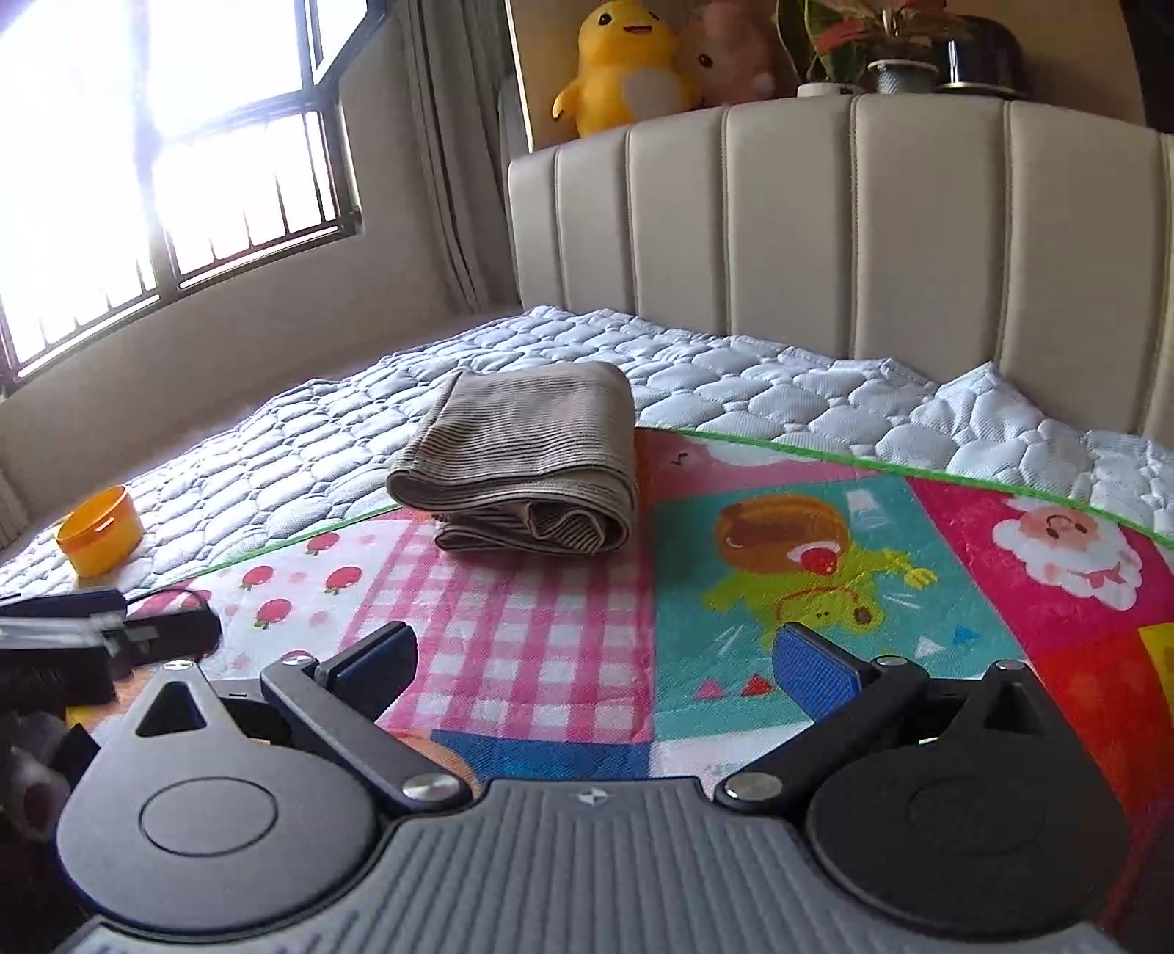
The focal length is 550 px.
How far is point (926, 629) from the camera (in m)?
0.241
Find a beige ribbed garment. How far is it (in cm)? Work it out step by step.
Pixel: (521, 461)
Opposite edges: (392, 466), (634, 457)
Span in the image = √((634 - 392)² + (466 - 457)²) = 242 px
Actual span ≈ 16.1 cm
Depth = focal length · actual span / span in the image = 550 · 16.1 / 242 = 36.6 cm
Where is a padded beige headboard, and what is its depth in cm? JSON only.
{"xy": [843, 243], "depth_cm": 52.9}
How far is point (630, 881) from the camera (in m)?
0.042
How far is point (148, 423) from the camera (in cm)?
123.8
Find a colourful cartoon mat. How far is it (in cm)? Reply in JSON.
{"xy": [807, 557], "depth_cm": 31.2}
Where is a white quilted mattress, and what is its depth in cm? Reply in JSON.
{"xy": [308, 439], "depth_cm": 63.3}
